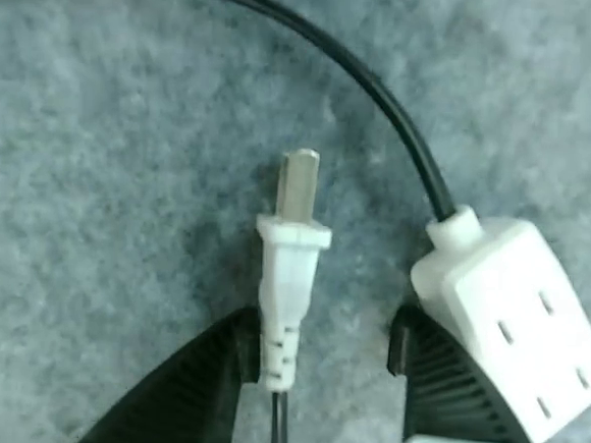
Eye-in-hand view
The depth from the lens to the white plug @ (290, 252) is 97 millimeters.
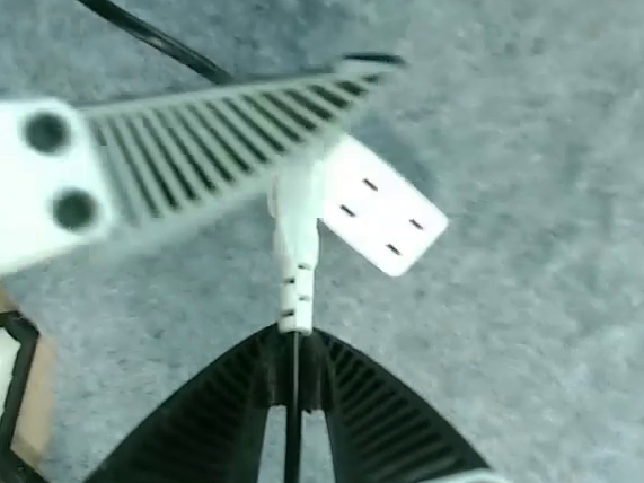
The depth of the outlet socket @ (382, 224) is 171 millimeters.
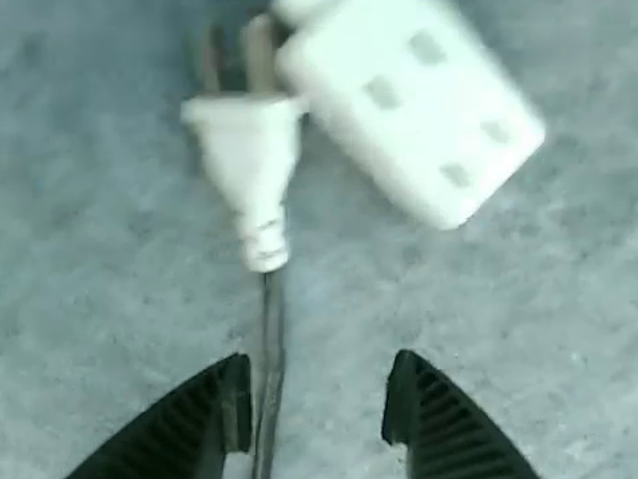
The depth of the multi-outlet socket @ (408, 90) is 115 millimeters.
